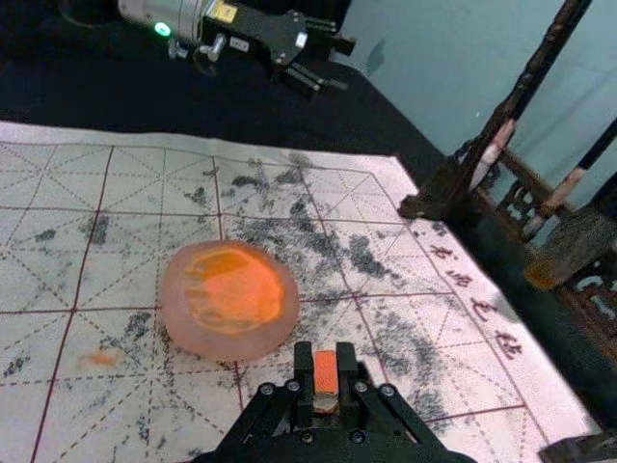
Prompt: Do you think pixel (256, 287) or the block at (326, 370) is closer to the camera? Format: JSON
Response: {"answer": "block at (326, 370)"}

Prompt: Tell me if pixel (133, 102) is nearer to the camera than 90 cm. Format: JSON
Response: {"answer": true}

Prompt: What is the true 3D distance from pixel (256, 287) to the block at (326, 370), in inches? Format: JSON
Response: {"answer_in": 5}

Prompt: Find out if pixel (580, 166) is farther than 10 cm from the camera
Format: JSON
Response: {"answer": true}

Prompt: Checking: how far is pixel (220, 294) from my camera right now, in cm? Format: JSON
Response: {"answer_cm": 26}

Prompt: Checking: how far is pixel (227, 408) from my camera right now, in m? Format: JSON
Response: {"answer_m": 0.22}

